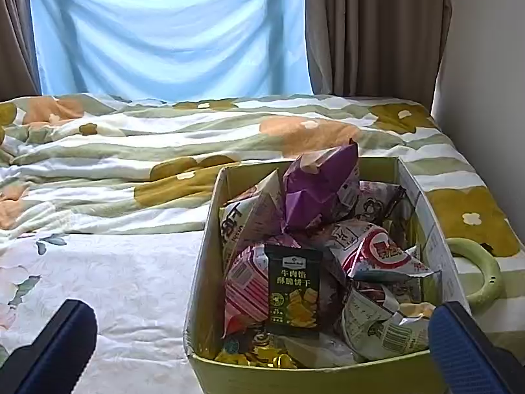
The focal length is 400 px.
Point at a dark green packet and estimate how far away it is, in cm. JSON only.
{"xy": [291, 266], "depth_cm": 34.8}
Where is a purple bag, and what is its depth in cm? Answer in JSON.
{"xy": [321, 181], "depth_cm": 40.1}
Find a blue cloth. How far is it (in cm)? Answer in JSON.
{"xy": [198, 24], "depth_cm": 157.0}
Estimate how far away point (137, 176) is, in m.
1.092
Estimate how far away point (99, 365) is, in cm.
41.9
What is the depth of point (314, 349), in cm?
34.3
